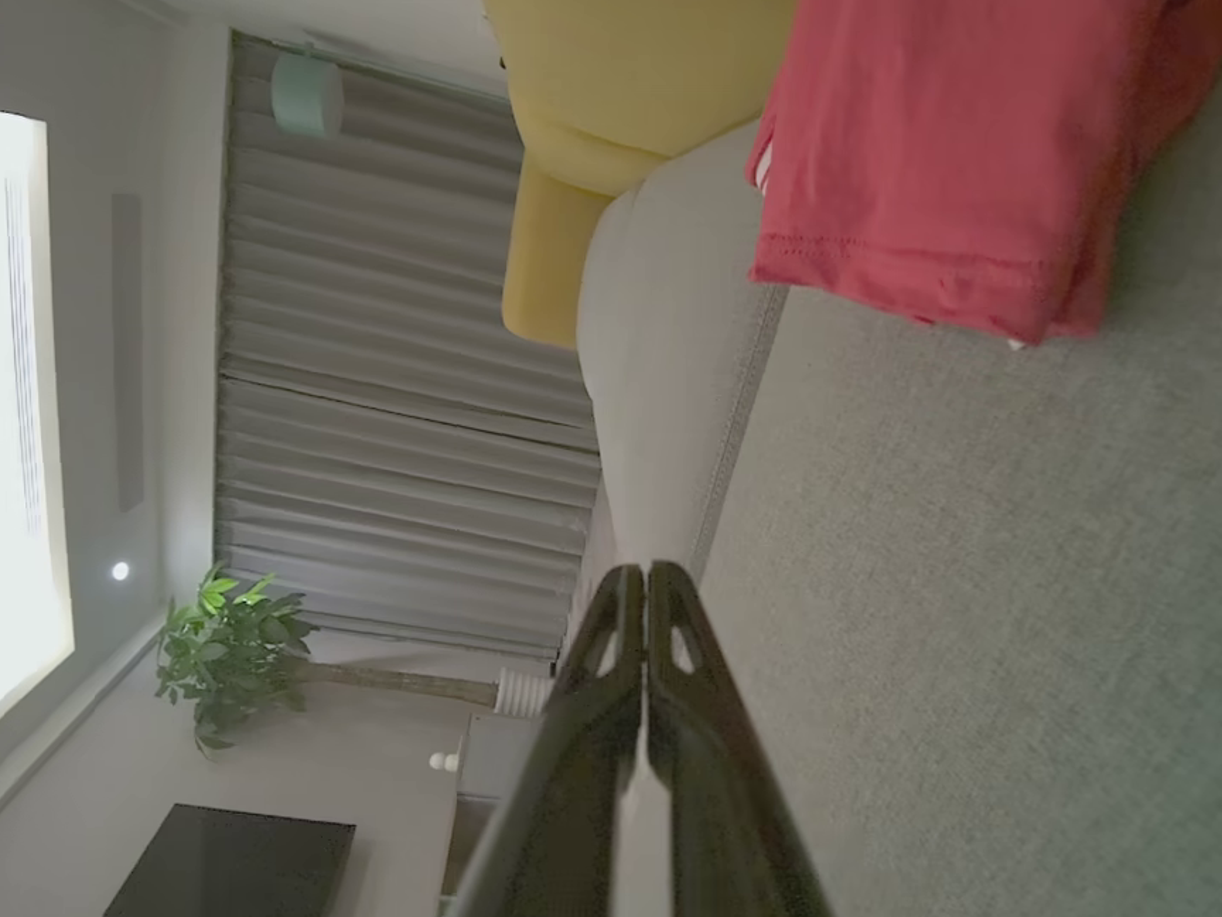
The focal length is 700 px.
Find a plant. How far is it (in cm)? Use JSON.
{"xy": [232, 660], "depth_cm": 320.1}
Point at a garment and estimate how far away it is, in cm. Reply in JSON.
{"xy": [986, 89], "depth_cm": 15.2}
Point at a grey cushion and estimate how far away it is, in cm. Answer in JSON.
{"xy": [678, 323], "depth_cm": 68.3}
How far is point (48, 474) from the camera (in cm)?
280.1
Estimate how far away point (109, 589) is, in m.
3.451
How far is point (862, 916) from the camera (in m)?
0.198
